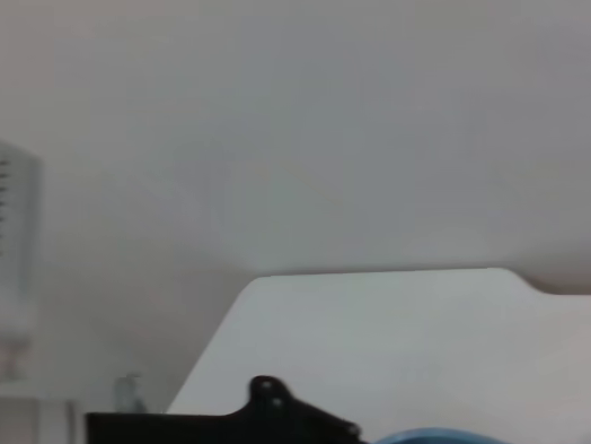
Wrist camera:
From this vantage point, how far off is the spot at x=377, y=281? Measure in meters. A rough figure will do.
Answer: 0.63 meters.
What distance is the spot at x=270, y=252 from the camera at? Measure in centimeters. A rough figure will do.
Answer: 69 centimeters.
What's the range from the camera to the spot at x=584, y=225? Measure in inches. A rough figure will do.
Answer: 17 inches.
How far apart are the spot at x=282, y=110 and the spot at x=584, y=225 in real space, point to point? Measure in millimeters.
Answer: 212 millimeters.
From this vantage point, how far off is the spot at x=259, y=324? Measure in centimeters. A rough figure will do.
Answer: 74 centimeters.
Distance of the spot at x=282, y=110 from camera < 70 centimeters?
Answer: Yes.
